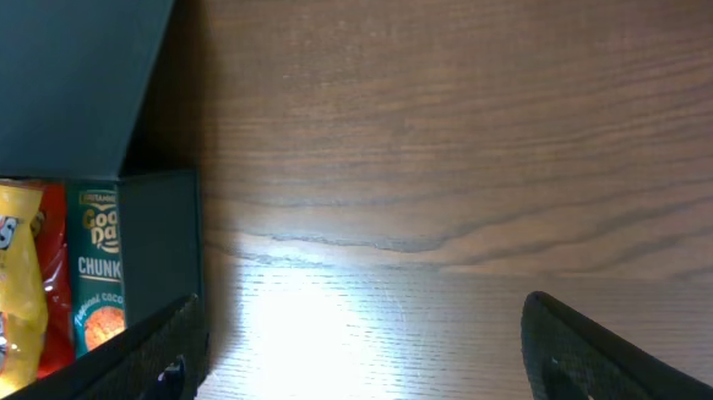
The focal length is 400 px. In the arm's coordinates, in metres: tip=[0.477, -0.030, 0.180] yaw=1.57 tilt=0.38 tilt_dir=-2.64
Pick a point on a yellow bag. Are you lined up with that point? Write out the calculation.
Yellow bag: at (9, 314)
Going straight down, the gripper lands at: (410, 203)
Gap right in the image ≈ -0.267 m
Gap up in the image ≈ -0.077 m
Image right, in the arm's axes = (cos(yaw), sin(yaw)) = (cos(1.57), sin(1.57)) = (0.001, 1.000)
Image up, in the arm's axes = (-sin(yaw), cos(yaw)) = (-1.000, 0.001)
Move = gap right × image right + gap up × image up = -0.267 × (0.001, 1.000) + (-0.077) × (-1.000, 0.001) = (0.077, -0.267) m
Goal = tip + move = (0.477, -0.030) + (0.077, -0.267) = (0.554, -0.297) m
Distance to move = √(0.077² + (-0.267)²) = 0.278 m
Lined up (within 0.02 m)? 0.278 ≥ 0.02, so no
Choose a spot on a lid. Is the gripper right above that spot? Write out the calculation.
Lid: at (69, 15)
Going straight down, the gripper lands at: (410, 203)
Gap right in the image ≈ -0.242 m
Gap up in the image ≈ 0.132 m
Image right, in the arm's axes = (cos(yaw), sin(yaw)) = (cos(1.57), sin(1.57)) = (0.001, 1.000)
Image up, in the arm's axes = (-sin(yaw), cos(yaw)) = (-1.000, 0.001)
Move = gap right × image right + gap up × image up = -0.242 × (0.001, 1.000) + 0.132 × (-1.000, 0.001) = (-0.132, -0.242) m
Goal = tip + move = (0.477, -0.030) + (-0.132, -0.242) = (0.345, -0.272) m
Distance to move = √((-0.132)² + (-0.242)²) = 0.276 m
Lined up (within 0.02 m)? 0.276 ≥ 0.02, so no
